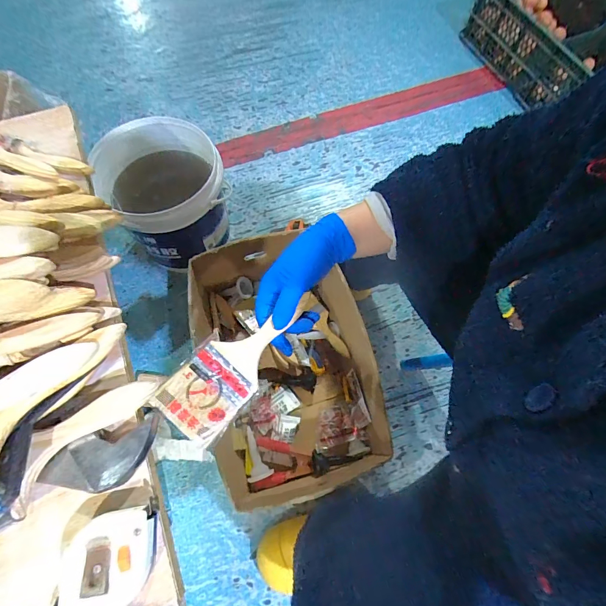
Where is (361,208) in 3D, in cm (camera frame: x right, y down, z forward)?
(6.5, -10.5, 38.3)

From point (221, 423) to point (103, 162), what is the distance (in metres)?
0.742

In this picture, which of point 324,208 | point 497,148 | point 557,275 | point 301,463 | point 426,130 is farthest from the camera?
point 426,130

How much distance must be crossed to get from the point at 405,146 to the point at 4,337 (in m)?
1.106

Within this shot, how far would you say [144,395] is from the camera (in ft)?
0.953

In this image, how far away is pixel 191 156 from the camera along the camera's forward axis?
0.819 metres

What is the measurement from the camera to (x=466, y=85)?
115.8 centimetres

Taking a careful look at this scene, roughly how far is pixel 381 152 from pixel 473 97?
38.5cm

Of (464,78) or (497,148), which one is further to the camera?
(464,78)

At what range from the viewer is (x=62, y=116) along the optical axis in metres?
0.489

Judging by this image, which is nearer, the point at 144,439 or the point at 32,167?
the point at 144,439

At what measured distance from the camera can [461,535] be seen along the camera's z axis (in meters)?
0.323

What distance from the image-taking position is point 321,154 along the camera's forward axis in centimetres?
103.0

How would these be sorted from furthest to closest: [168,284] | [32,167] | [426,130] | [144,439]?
[426,130] > [168,284] > [32,167] > [144,439]

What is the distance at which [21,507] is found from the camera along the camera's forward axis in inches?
10.47

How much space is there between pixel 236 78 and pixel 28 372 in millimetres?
1251

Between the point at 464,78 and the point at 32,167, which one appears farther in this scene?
the point at 464,78

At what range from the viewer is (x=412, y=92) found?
115.8cm

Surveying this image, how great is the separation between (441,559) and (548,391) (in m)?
0.204

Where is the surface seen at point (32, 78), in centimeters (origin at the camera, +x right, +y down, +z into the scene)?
(-92.1, -76.3, 117.8)

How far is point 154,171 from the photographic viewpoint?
0.827 meters

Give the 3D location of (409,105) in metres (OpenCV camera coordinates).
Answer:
(0.346, -0.642, 1.130)

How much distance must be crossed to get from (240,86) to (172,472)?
46.34 inches
